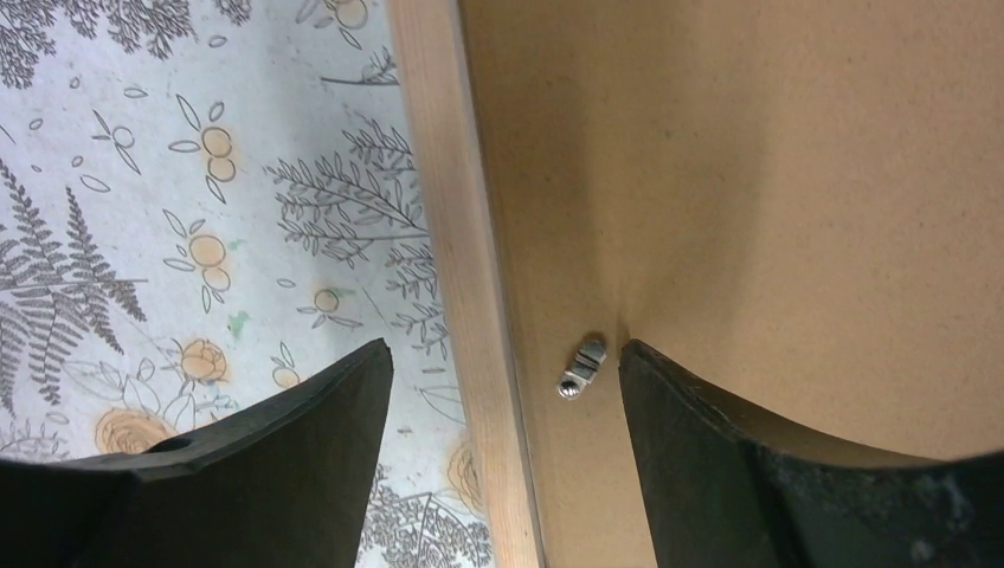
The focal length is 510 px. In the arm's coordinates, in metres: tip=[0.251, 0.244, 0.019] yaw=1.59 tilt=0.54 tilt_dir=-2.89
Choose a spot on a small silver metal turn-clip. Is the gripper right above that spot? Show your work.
Small silver metal turn-clip: at (584, 367)
Where the gripper would land: (504, 352)
Error right in the image ≈ 0.023 m
Error up in the image ≈ -0.010 m
Image right, in the arm's axes = (cos(yaw), sin(yaw)) = (cos(1.59), sin(1.59)) = (-0.019, 1.000)
Image up, in the arm's axes = (-sin(yaw), cos(yaw)) = (-1.000, -0.019)
Move = error right * image right + error up * image up = 0.023 * (-0.019, 1.000) + (-0.010) * (-1.000, -0.019) = (0.010, 0.023) m
Target = tip + move = (0.251, 0.244) + (0.010, 0.023) = (0.261, 0.267) m
Length of the move = sqrt(0.010^2 + 0.023^2) = 0.025 m
Lined up (within 0.02 m)? 0.025 >= 0.02, so no
